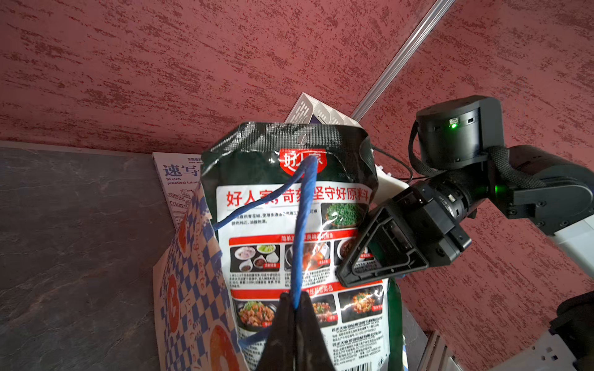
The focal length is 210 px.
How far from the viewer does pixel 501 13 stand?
59.9 centimetres

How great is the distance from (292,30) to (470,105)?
0.439m

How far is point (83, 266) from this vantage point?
0.311m

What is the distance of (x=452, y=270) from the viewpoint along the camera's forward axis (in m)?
0.671

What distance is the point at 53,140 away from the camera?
0.417 m

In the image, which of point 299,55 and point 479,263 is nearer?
point 299,55

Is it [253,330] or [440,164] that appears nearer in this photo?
[253,330]

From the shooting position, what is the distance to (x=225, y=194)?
18.6cm

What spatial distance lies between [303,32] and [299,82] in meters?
0.123

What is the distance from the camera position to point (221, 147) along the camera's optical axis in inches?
7.68

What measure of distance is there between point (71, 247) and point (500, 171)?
57.0cm

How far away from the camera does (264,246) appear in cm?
18.2

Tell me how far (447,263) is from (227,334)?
0.601 feet

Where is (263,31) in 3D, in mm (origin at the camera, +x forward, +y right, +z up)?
(465, -69, 321)

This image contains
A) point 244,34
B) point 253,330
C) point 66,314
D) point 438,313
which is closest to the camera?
point 253,330

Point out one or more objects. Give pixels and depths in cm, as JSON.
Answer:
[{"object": "white sketch booklet", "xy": [178, 180], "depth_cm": 49.5}]

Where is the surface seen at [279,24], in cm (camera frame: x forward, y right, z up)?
(47.2, -3.5, 34.0)

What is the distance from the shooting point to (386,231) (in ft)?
0.677
